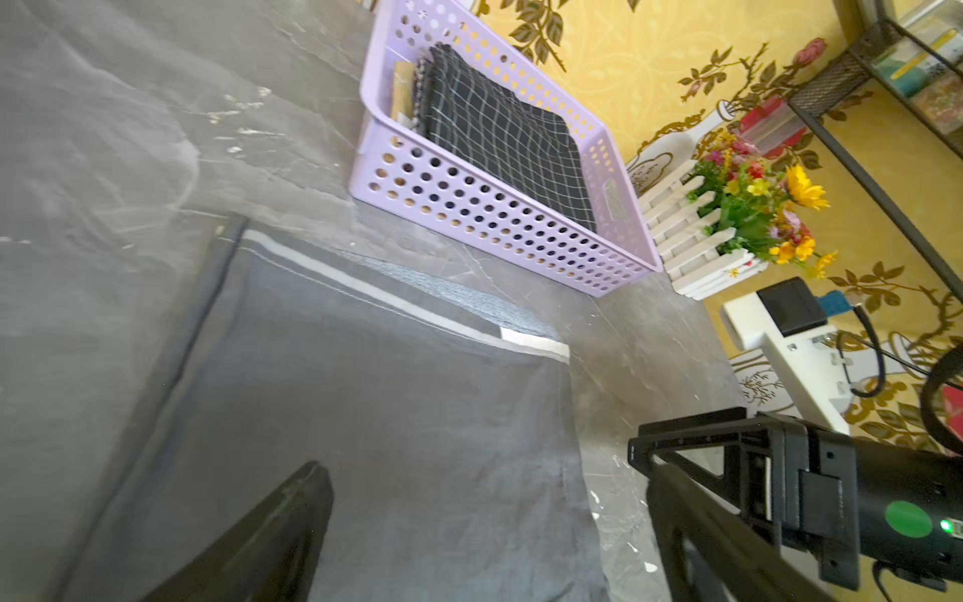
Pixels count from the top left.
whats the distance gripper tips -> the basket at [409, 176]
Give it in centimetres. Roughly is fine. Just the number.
21

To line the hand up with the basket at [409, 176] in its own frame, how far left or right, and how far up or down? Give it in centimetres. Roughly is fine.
left 6 and up 5

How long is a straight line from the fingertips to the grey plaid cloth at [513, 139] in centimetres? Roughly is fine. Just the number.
34

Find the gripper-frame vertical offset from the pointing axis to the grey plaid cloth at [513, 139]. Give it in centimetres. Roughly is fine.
up 6

